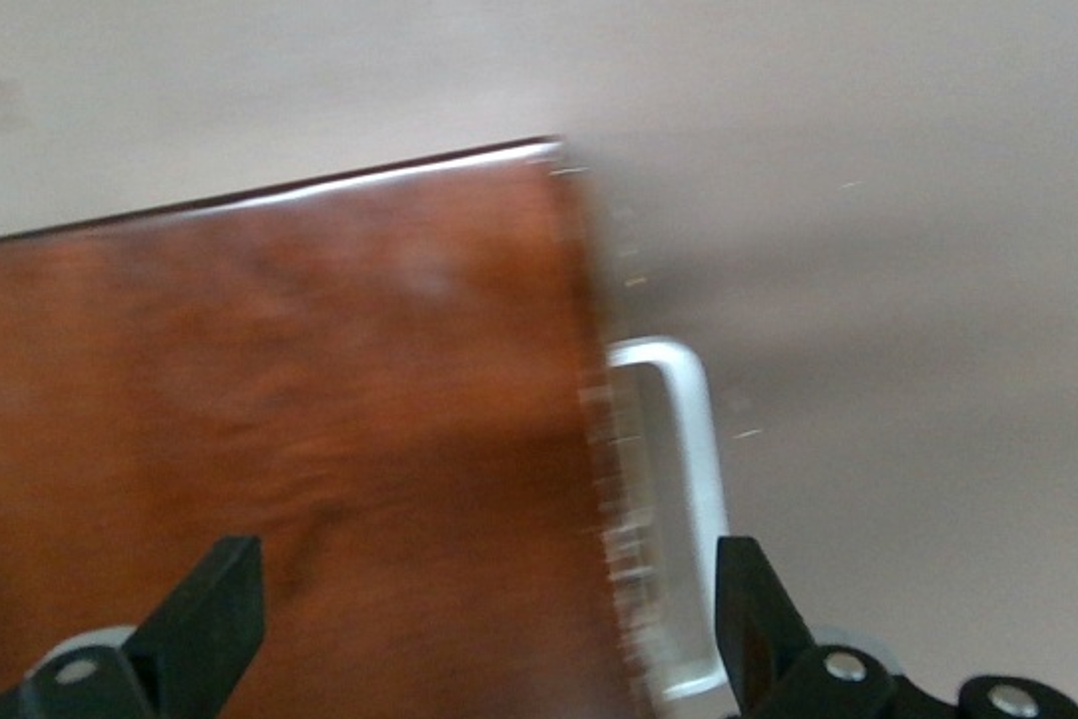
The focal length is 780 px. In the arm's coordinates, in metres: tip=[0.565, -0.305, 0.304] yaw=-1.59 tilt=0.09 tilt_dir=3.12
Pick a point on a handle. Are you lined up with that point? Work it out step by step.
Handle: pixel (680, 369)
Spot straight below the gripper: (508, 389)
Offset right in the image ≈ 0.071 m
Offset up in the image ≈ -0.016 m, after correcting for the viewing angle (in raw pixels, the point is above the landing spot)
Image right, in the arm's axes = (cos(yaw), sin(yaw)) = (cos(-1.59), sin(-1.59)) = (-0.019, -1.000)
Image up, in the arm's axes = (-sin(yaw), cos(yaw)) = (1.000, -0.019)
Move = offset right × image right + offset up × image up = 0.071 × (-0.019, -1.000) + (-0.016) × (1.000, -0.019) = (-0.017, -0.071) m
Goal = tip + move = (0.565, -0.305) + (-0.017, -0.071) = (0.548, -0.376) m
Distance to move = √((-0.017)² + (-0.071)²) = 0.073 m
Lined up (within 0.02 m)? 0.073 ≥ 0.02, so no
